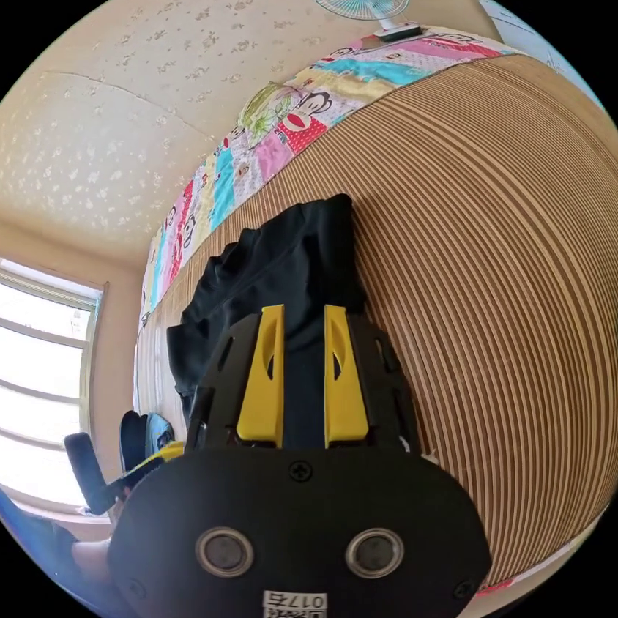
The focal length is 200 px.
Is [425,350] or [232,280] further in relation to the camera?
[232,280]

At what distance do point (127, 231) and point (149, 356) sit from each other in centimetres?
115.7

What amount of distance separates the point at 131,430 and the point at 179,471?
3.012 ft

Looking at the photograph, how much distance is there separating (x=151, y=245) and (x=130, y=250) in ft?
0.833

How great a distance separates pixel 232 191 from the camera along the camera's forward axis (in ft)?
1.884

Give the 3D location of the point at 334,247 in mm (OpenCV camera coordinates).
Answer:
(31, -74, 240)

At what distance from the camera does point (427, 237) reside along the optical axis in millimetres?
207

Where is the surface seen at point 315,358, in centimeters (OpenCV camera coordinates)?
(0.8, 6.1, 24.9)

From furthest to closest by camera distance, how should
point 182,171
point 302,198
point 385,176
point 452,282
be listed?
1. point 182,171
2. point 302,198
3. point 385,176
4. point 452,282

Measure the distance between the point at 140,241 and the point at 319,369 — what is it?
183.3 centimetres

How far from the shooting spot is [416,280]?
205 millimetres

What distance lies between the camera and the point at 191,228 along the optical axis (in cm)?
71.8

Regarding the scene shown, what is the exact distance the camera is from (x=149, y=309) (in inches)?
35.16

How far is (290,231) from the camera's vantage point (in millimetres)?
324

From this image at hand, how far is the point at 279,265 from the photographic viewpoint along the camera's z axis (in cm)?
31.7

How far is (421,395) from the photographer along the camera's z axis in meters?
0.174

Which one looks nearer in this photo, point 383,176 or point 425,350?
point 425,350

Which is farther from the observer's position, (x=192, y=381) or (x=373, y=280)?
(x=192, y=381)

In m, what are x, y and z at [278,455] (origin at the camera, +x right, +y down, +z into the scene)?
(-0.008, 0.039, 0.047)

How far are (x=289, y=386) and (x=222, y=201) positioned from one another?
2.072ft

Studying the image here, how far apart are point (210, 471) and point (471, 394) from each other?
0.209 meters

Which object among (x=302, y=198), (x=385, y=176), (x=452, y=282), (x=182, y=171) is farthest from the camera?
(x=182, y=171)

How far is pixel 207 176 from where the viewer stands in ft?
2.667
